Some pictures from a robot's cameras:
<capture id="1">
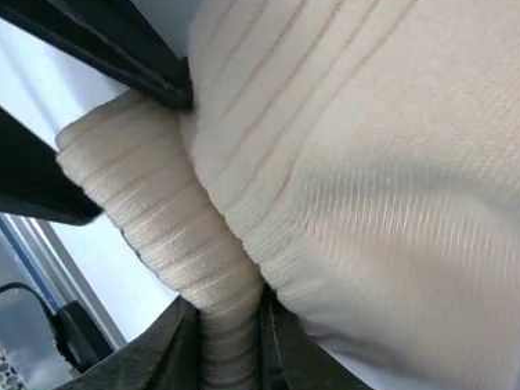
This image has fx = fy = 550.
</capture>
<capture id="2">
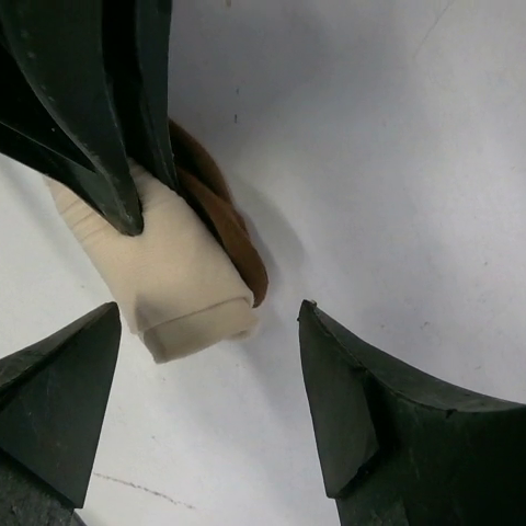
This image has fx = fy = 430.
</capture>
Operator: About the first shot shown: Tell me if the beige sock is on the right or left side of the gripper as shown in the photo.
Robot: right
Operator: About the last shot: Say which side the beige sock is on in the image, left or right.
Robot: left
